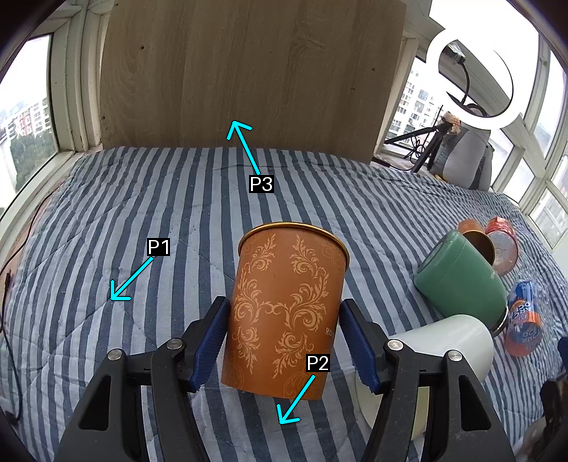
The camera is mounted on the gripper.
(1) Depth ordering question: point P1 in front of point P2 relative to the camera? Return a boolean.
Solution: False
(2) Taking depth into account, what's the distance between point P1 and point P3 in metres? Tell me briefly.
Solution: The direct distance between point P1 and point P3 works out to 0.321 m.
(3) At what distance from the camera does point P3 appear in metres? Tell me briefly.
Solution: Relative to the camera, point P3 sits at a depth of 0.327 m.
